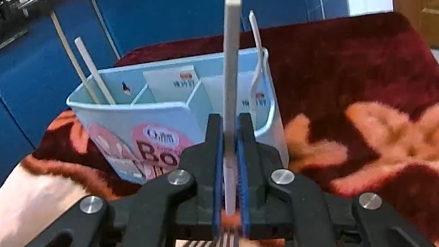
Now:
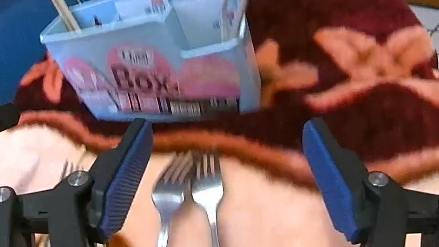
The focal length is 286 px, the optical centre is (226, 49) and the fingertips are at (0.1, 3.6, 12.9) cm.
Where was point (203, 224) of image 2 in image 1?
out of view
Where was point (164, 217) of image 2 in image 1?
out of view
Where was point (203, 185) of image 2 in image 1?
out of view
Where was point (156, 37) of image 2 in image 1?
[182, 121]
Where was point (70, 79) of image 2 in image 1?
[95, 142]
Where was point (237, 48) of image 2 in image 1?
[265, 134]
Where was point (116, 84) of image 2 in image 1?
[141, 156]
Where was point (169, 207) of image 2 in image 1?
out of view
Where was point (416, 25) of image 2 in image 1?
out of view
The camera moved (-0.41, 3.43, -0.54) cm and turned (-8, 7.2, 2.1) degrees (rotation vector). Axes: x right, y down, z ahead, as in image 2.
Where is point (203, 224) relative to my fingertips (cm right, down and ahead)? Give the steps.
In image 1: out of view, so can't triangulate
Depth by eye ≈ 16.7 cm
Right of the camera ≈ -1.5 cm
Down from the camera ≈ 11.9 cm
Offset = (right, down, depth) − fingertips = (-1.5, 11.9, 16.7) − (0.1, 3.6, 12.9) = (-1.6, 8.3, 3.8) cm
Between the fingers? no
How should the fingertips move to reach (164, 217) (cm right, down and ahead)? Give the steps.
In image 1: out of view, so can't triangulate
Depth by eye ≈ 16.6 cm
Right of the camera ≈ -4.2 cm
Down from the camera ≈ 11.4 cm
Offset = (right, down, depth) − fingertips = (-4.2, 11.4, 16.6) − (0.1, 3.6, 12.9) = (-4.3, 7.8, 3.7) cm
Between the fingers? no
